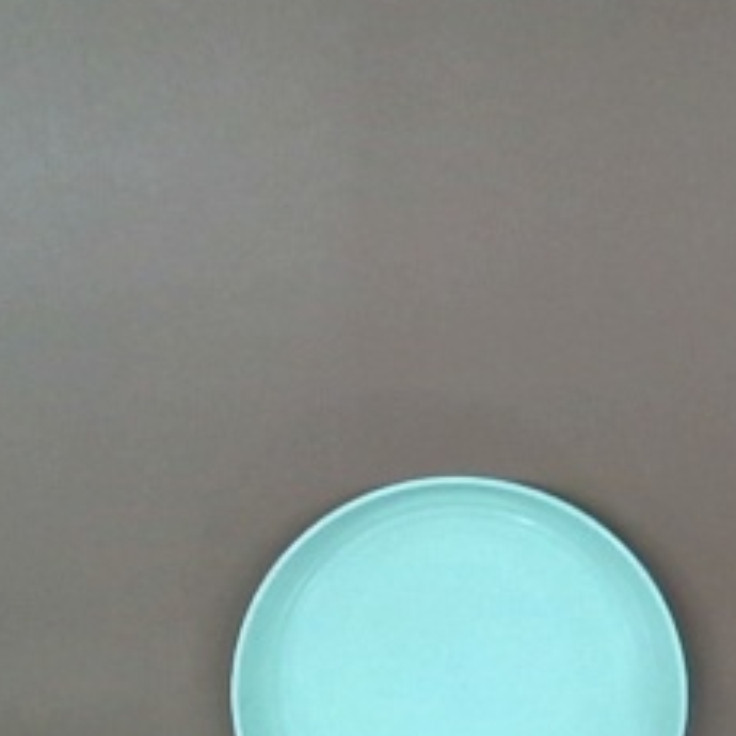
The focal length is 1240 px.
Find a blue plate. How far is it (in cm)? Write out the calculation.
Location: (459, 657)
Edges: (232, 696), (686, 696)
Apparent size = 686 − 232 = 454 px
Actual size ≈ 19.9 cm
Distance from the camera = focal length × actual size ÷ apparent size = 1240 × 19.9 ÷ 454 = 54.4 cm
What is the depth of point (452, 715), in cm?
56.1
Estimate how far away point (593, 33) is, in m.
0.53
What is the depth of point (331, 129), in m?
0.53
